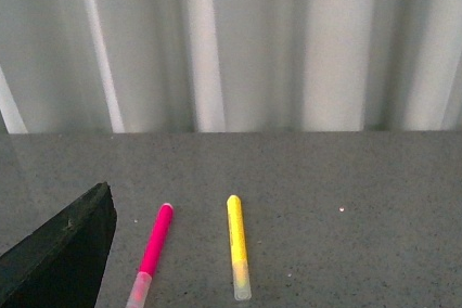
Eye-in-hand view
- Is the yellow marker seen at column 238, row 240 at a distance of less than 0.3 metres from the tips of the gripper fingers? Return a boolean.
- False
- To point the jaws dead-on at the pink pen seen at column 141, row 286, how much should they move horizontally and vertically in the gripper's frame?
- 0.111 metres to the left; 0.287 metres down
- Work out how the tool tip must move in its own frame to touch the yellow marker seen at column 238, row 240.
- 0.021 metres to the left; 0.284 metres down; 0.244 metres forward
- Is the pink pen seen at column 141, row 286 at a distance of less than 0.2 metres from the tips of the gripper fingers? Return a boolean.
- False
